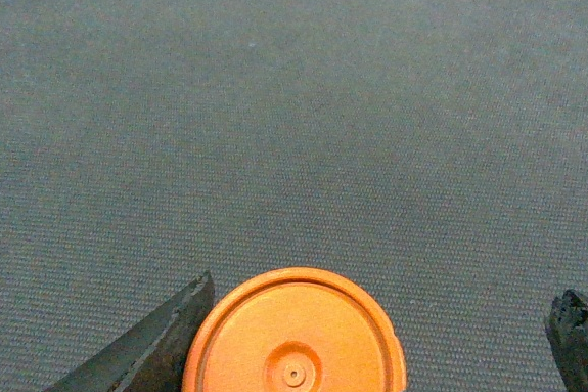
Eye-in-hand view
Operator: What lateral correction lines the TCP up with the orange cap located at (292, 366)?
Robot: Looks like 1.7 cm to the left.
